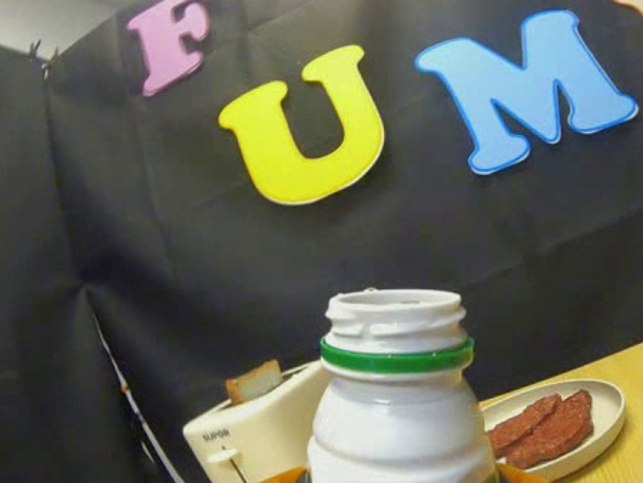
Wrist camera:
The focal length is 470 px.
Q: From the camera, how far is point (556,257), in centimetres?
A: 69.5 cm
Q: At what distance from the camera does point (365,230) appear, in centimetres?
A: 81.9 cm
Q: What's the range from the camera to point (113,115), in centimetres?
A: 103.7 cm
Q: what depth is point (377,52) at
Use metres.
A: 0.839 m
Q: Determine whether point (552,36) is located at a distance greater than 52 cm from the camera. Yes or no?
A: yes
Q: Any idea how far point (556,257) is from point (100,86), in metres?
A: 1.138 m
